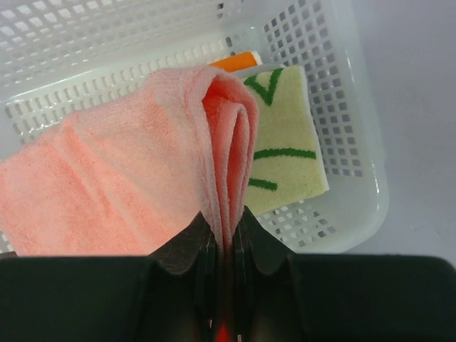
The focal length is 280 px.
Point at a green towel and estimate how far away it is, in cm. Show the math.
Location: (287, 174)
Endpoints: (261, 73), (288, 203)
Span in the image = √((288 - 261)² + (203 - 73)²) = 133 px
Actual span ≈ 12.4 cm
Depth = focal length · actual span / span in the image = 280 · 12.4 / 133 = 26.1 cm
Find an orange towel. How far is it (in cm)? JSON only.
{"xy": [246, 60], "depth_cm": 27.5}
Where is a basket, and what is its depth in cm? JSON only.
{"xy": [73, 55], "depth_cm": 25.8}
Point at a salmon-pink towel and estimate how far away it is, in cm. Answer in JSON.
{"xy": [119, 177], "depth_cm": 17.7}
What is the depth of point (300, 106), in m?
0.246
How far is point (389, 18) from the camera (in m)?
0.183
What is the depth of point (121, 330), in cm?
2.8
